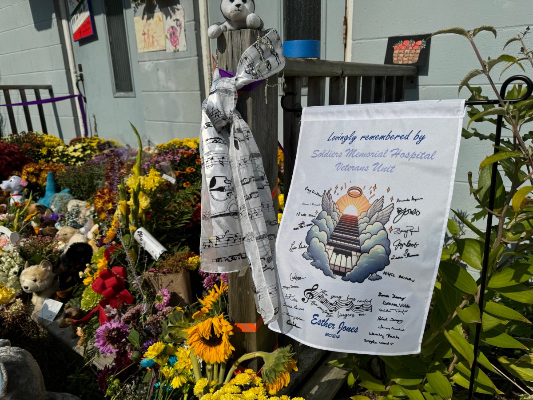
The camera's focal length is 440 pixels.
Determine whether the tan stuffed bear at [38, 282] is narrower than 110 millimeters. no
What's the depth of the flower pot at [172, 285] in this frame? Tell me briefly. The depth of the flower pot at [172, 285] is 1090 millimeters.
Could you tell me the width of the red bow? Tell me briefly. The estimated width of the red bow is 134 millimeters.
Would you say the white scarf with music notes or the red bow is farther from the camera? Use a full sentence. From the camera's viewpoint, the farther of the white scarf with music notes and the red bow is the red bow.
